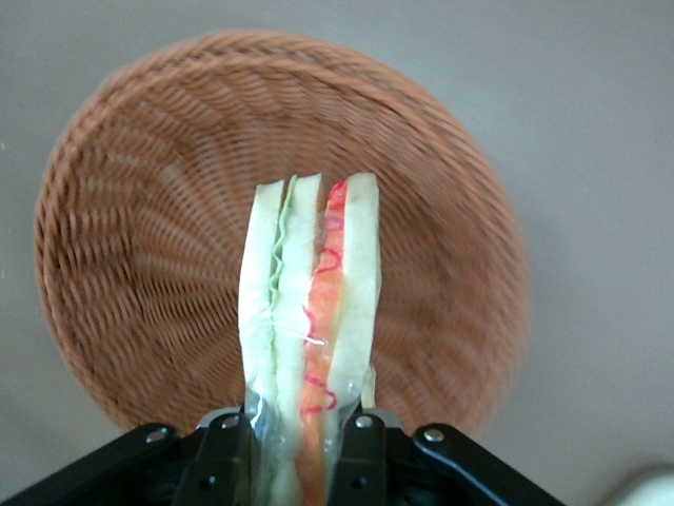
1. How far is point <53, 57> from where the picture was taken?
26.6 centimeters from the camera.
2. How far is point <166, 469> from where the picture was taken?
10.5 centimeters from the camera.
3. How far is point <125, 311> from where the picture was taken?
29.5 centimeters from the camera.
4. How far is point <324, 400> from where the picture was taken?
11.9 centimeters from the camera.
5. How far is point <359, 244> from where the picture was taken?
13.4 centimeters from the camera.
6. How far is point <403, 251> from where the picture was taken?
26.7 centimeters from the camera.
